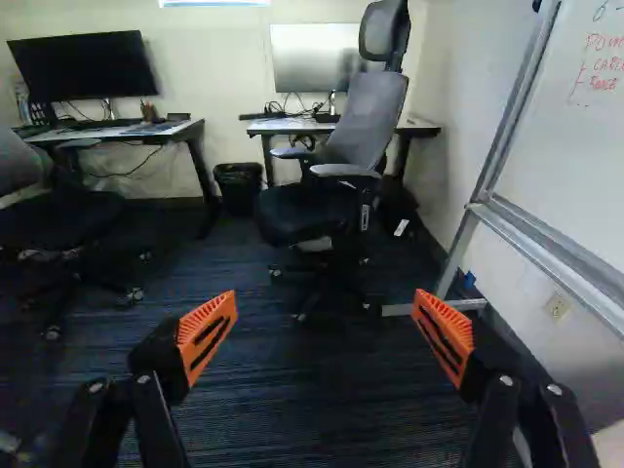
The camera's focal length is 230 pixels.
between the spot at pixel (114, 111) and the spot at pixel (461, 213) which is further from camera
a) the spot at pixel (461, 213)
b) the spot at pixel (114, 111)
b) the spot at pixel (114, 111)
Is the spot at pixel (406, 429) less than 60 centimeters away from where the picture was taken?
a) Yes
b) No
b) No
which one closer to camera, the spot at pixel (563, 197) or the spot at pixel (244, 31)?
a) the spot at pixel (563, 197)
b) the spot at pixel (244, 31)
a) the spot at pixel (563, 197)
what depth is the spot at pixel (156, 384) at
a) 18.6 centimeters
b) 10.0 centimeters
c) 2.8 centimeters
d) 5.3 centimeters
b) 10.0 centimeters
Measure the straight-line distance from the spot at pixel (156, 384) to the spot at pixel (244, 31).
a) 473.6 centimeters
b) 312.8 centimeters
c) 206.6 centimeters
c) 206.6 centimeters
The spot at pixel (461, 213) from the spot at pixel (406, 429), distance?
a) 112.9 centimeters
b) 169.9 centimeters
a) 112.9 centimeters
How much distance separates the camera from the spot at pixel (525, 126)?
a) 63.6 centimeters
b) 30.3 centimeters
c) 133.5 centimeters
d) 14.4 centimeters
a) 63.6 centimeters
